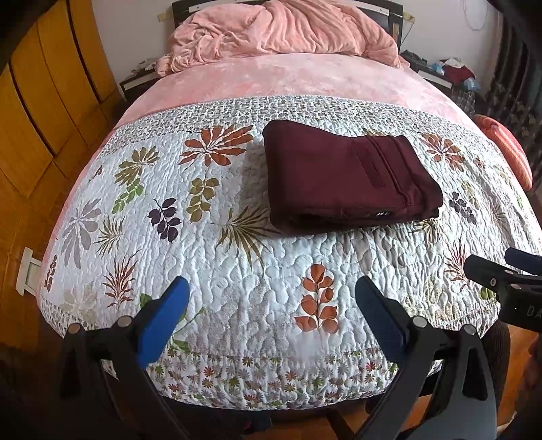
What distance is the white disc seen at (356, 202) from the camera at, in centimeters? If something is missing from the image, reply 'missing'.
missing
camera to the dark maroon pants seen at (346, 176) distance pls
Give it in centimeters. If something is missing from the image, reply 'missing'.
28.4
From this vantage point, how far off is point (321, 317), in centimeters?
24.5
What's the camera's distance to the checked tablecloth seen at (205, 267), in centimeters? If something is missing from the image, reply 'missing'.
missing
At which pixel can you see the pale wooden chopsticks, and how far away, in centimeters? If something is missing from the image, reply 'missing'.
missing
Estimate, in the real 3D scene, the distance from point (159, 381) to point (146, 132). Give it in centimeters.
62.3
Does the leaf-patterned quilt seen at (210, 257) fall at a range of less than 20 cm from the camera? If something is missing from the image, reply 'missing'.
No.
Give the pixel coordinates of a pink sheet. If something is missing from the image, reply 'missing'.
(298, 77)
